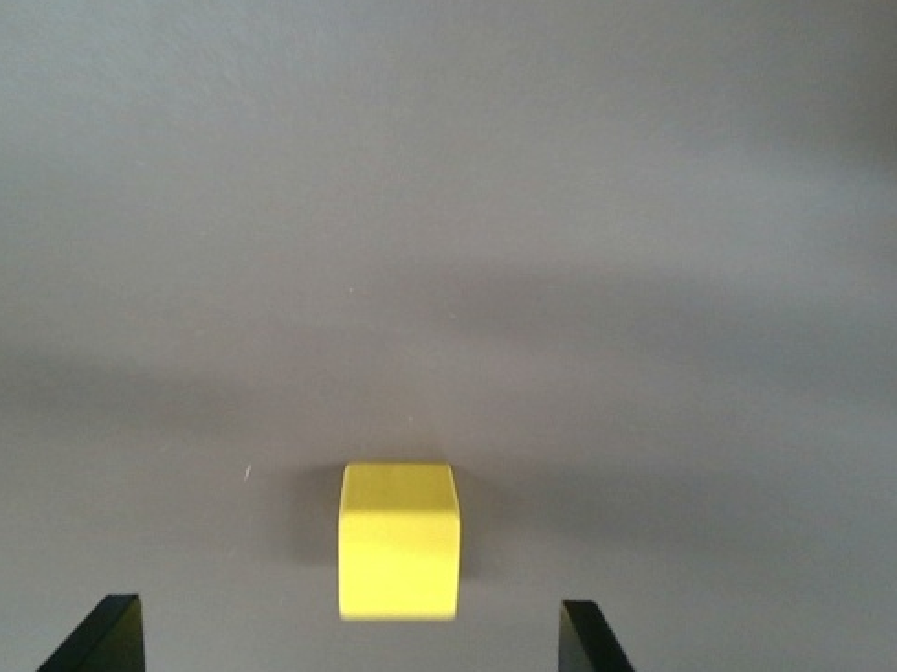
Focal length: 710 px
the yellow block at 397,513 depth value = 28.7 cm
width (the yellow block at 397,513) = 4.8 cm
